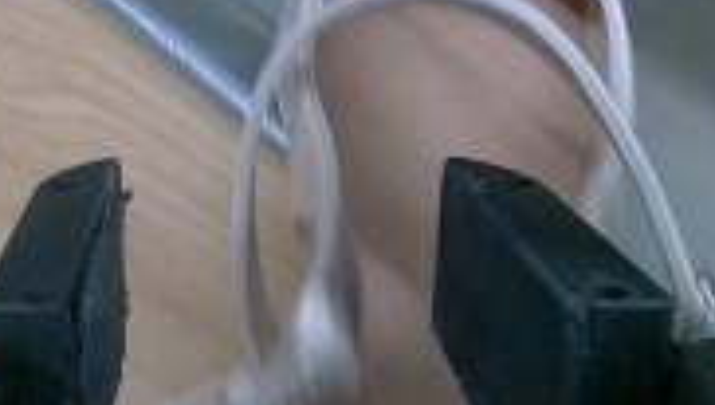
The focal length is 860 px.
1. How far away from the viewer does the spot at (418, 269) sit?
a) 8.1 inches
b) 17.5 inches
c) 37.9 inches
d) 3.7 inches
a) 8.1 inches
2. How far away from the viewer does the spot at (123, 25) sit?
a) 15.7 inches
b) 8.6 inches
b) 8.6 inches
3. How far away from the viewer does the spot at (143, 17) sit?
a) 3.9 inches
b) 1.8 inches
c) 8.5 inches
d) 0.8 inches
c) 8.5 inches
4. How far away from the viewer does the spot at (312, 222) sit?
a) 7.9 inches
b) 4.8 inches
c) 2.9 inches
a) 7.9 inches
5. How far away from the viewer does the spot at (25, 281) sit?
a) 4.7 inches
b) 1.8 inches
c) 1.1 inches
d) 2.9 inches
d) 2.9 inches
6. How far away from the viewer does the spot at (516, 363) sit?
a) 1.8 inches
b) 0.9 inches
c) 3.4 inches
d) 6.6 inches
c) 3.4 inches
